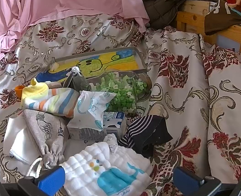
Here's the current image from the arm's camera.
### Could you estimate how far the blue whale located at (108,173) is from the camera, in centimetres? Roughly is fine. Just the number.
22

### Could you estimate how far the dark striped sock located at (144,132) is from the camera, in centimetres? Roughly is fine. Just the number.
29

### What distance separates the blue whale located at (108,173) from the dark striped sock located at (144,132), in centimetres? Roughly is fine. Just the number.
10

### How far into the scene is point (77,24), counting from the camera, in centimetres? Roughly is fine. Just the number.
82

